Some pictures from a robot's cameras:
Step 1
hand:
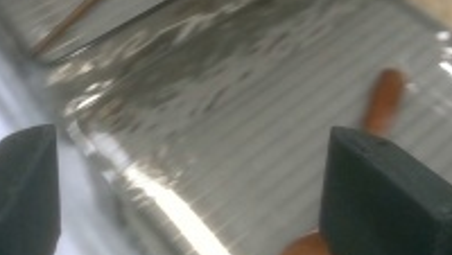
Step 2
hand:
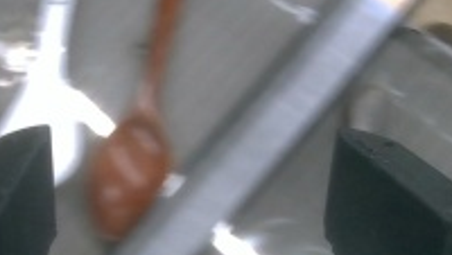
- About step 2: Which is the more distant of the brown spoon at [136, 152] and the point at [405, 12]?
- The point at [405, 12]
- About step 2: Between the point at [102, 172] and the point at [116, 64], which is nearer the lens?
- The point at [102, 172]
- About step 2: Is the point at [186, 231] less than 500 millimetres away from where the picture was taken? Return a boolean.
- True
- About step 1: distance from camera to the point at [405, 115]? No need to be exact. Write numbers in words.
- Three hundred twelve millimetres
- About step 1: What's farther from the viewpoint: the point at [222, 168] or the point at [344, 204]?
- The point at [222, 168]
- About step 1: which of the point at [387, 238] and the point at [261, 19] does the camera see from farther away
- The point at [261, 19]
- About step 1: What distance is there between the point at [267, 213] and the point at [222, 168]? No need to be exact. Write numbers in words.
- Thirty-five millimetres
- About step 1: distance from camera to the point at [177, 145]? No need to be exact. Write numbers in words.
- Two hundred eighty-four millimetres
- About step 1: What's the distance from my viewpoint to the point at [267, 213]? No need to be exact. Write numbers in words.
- Two hundred sixty-eight millimetres
